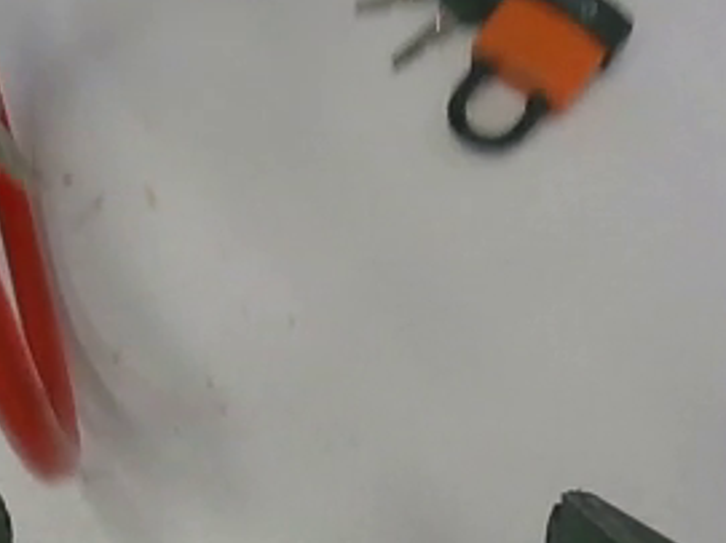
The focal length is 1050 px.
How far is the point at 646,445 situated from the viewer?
351 mm

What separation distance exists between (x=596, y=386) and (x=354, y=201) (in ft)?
0.354

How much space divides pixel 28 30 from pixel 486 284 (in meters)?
0.204

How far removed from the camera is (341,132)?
397mm

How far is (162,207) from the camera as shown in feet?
1.254

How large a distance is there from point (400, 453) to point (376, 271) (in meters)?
0.067

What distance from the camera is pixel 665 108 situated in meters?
0.405

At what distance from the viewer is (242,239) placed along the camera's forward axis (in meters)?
0.378

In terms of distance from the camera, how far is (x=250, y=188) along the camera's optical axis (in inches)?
15.20

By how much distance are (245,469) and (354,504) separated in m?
0.039

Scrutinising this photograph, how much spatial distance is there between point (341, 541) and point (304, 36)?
0.196m

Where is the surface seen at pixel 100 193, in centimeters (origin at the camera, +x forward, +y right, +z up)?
(38.3, -9.7, 2.8)

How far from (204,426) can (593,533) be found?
0.767 feet

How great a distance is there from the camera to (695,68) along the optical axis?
413mm

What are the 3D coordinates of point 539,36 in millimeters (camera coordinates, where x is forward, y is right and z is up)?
(392, 63, 84)

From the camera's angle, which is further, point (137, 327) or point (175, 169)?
point (175, 169)

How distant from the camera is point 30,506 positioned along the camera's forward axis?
335 mm

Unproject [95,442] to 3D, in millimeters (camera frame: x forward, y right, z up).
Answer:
(345, -91, -58)

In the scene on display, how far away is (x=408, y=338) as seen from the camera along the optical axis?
36.4 centimetres
